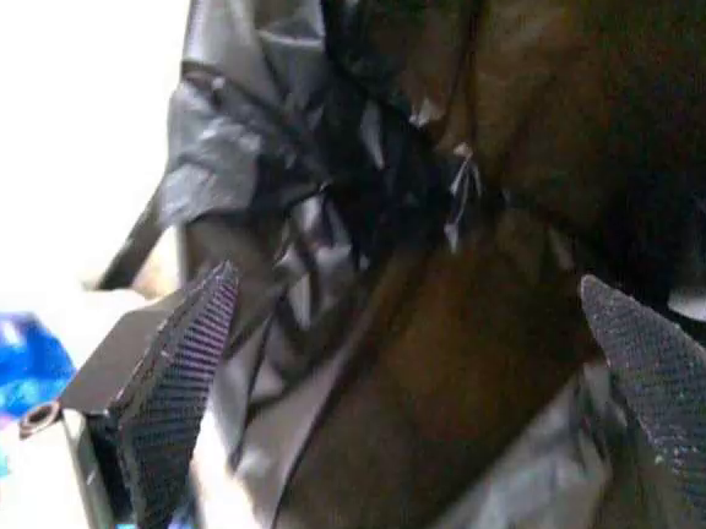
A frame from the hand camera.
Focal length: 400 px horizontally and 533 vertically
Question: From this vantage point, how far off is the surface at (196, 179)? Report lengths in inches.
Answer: Maybe 6.6 in.

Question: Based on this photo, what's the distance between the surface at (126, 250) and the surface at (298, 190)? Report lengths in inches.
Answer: Close to 21.8 in.

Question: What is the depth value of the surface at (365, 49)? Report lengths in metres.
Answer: That's 0.186 m.

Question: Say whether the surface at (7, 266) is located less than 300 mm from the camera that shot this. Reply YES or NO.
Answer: NO.

